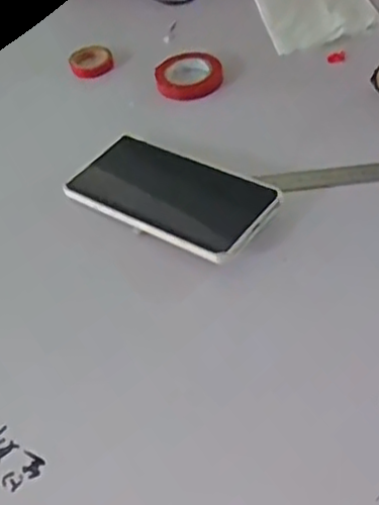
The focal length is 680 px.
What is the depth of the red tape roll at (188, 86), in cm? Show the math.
Edge pixels: (154, 76), (223, 76)
Physical size ≈ 6.4 cm
Size in the image = 223 - 154 = 69 px
Depth = focal length × physical size / size in the image = 680 × 6.4 / 69 = 63.1 cm
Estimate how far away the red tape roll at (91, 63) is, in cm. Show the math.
Edge pixels: (68, 61), (114, 61)
Physical size ≈ 4.4 cm
Size in the image = 114 - 68 = 46 px
Depth = focal length × physical size / size in the image = 680 × 4.4 / 46 = 65.0 cm
